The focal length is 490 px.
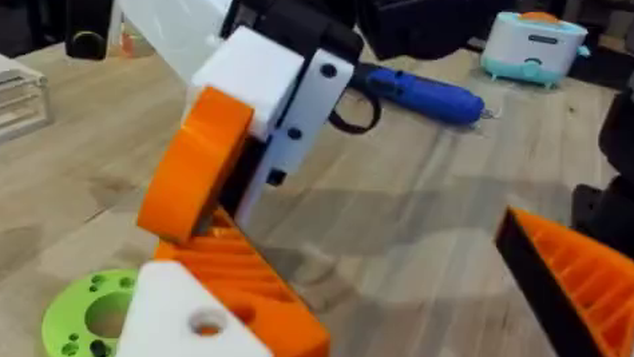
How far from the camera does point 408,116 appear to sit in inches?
26.17

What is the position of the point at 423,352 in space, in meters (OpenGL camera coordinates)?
(0.075, -0.124, -0.349)

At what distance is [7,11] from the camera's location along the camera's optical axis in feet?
10.102

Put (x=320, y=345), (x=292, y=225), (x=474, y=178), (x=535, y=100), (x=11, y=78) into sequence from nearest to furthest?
(x=320, y=345), (x=292, y=225), (x=11, y=78), (x=474, y=178), (x=535, y=100)

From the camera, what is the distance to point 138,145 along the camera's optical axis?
0.504 metres

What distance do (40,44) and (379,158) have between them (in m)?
2.613

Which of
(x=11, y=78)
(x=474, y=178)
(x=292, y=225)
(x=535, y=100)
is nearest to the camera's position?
(x=292, y=225)

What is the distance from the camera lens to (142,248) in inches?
15.04

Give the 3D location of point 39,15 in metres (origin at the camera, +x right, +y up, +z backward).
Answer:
(-1.464, 0.861, -2.496)

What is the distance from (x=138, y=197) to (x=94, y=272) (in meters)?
0.098

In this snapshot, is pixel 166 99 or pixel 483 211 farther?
pixel 166 99

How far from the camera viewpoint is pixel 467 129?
26.07 inches

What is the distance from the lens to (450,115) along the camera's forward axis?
0.653 meters

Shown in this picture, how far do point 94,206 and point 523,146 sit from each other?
20.34 inches

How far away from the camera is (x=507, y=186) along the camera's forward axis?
22.00 inches

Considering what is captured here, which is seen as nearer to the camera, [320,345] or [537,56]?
[320,345]

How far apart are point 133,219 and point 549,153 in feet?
1.679

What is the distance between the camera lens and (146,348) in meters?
0.089

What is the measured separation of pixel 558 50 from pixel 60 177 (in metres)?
0.725

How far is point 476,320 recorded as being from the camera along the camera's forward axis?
1.260ft

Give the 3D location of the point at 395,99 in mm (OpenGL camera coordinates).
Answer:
(105, 107, -683)

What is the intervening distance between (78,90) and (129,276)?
0.345 m

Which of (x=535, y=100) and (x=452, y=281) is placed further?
(x=535, y=100)
